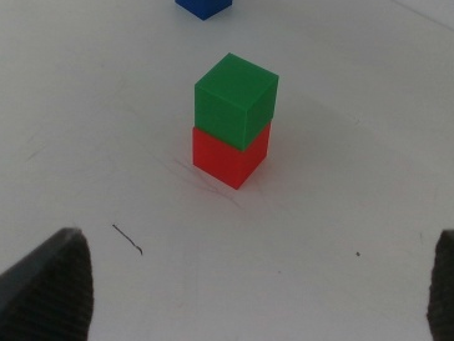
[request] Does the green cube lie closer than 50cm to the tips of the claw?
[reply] yep
